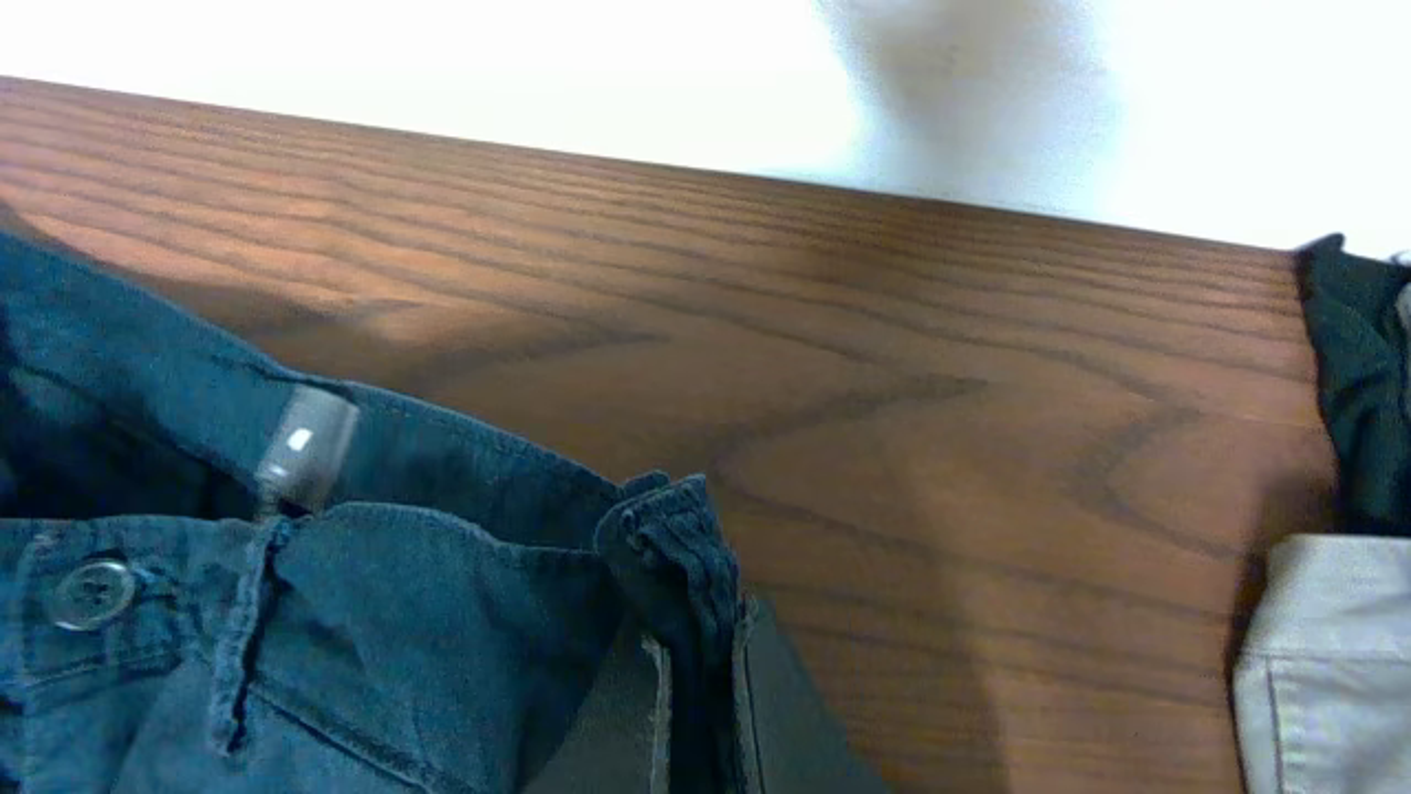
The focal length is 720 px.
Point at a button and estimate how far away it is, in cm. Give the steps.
Pixel: (91, 594)
Endpoints: (74, 569), (108, 621)
Size in the image = sqrt((108 - 74)**2 + (621 - 569)**2) = 62 px
True size ~ 1.7 cm
Depth = focal length * true size / size in the image = 720 * 1.7 / 62 = 19.7 cm
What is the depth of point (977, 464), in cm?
24.3
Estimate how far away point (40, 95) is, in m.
0.26
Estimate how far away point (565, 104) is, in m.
0.23
